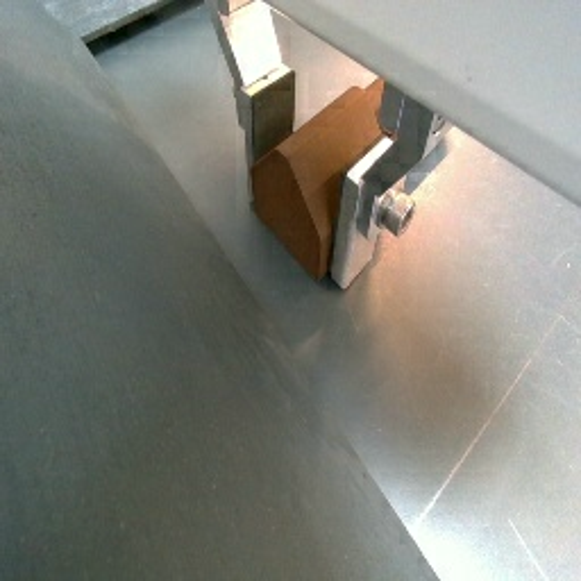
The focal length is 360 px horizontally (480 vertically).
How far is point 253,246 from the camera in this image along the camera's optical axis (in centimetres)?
14.9

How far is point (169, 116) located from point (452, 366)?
16.4 centimetres

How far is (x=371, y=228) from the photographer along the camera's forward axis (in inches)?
4.72

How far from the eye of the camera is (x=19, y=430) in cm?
4.7

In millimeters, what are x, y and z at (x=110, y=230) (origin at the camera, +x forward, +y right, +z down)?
(93, -46, -12)

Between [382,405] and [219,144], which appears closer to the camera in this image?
[382,405]

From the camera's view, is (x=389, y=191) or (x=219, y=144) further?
(x=219, y=144)

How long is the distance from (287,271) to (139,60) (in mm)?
152

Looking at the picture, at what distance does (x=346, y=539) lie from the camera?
77 millimetres

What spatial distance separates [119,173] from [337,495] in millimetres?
103

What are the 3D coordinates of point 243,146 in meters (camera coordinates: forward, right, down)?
(0.178, -0.020, -0.055)

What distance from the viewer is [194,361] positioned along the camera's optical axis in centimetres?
8.1

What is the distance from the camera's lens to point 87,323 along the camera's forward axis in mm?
66

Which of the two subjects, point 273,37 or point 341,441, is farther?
point 273,37

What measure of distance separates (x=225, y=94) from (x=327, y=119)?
8.9 cm

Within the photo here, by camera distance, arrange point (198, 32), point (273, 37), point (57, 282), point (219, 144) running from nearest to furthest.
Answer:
point (57, 282), point (273, 37), point (219, 144), point (198, 32)

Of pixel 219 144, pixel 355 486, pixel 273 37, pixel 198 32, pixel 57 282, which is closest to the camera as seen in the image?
pixel 57 282

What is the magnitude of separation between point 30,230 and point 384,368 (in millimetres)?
106

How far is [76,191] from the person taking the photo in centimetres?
9.3

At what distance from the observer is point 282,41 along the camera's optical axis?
0.220 meters

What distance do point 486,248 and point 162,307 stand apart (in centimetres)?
13.0

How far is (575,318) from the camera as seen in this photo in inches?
5.18

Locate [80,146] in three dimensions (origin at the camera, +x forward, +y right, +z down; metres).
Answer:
(0.113, -0.065, -0.035)
